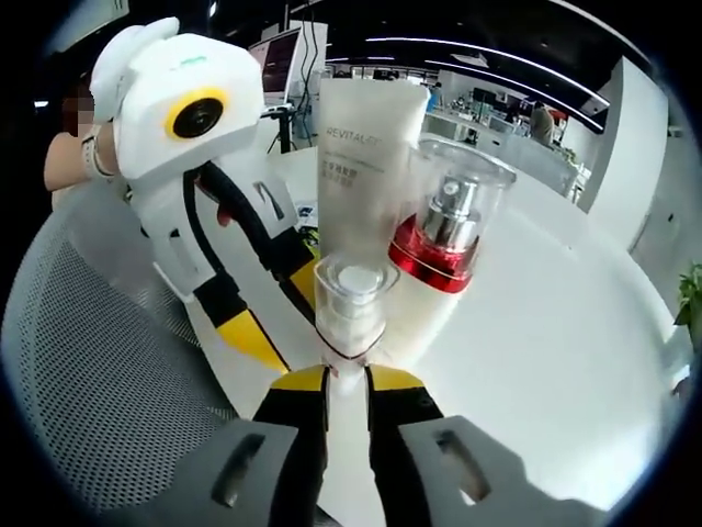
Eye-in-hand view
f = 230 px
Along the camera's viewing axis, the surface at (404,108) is 7.0 cm out.
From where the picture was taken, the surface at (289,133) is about 67.6 cm away.
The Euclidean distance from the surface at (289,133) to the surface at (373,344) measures 77.5 cm.
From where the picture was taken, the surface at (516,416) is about 13.0 cm away.
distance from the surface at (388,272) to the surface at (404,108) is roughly 6.4 cm
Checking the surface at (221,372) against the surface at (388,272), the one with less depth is the surface at (388,272).
